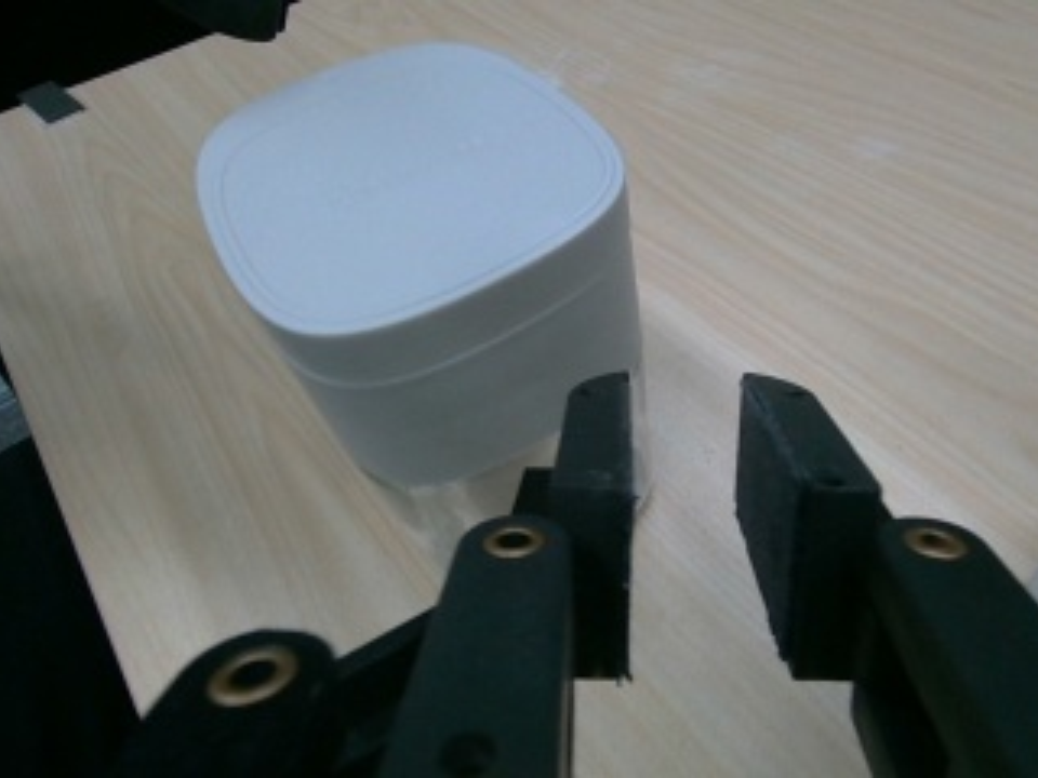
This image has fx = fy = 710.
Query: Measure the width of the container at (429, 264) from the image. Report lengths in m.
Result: About 0.069 m
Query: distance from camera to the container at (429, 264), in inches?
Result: About 4.6 in
